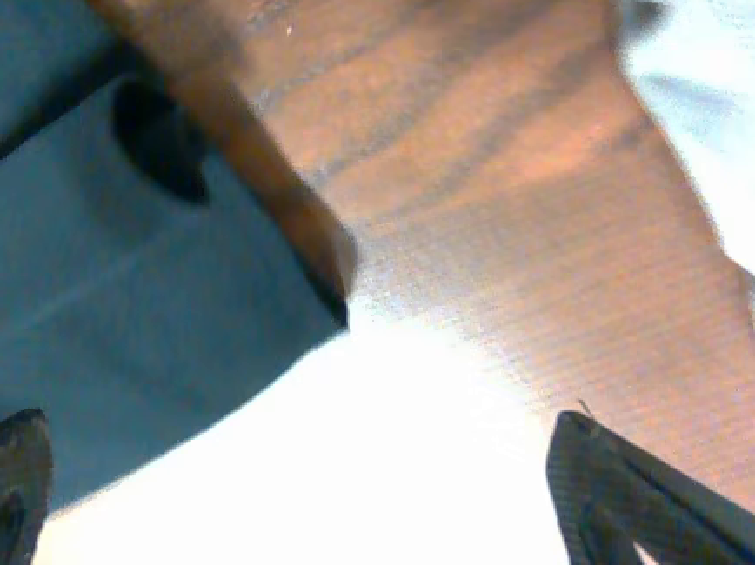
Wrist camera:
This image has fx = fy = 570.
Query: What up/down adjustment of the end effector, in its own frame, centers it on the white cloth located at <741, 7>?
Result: up by 6.8 cm
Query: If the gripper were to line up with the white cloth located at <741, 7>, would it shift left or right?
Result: right
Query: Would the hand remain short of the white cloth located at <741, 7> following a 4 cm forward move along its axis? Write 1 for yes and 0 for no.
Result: 1
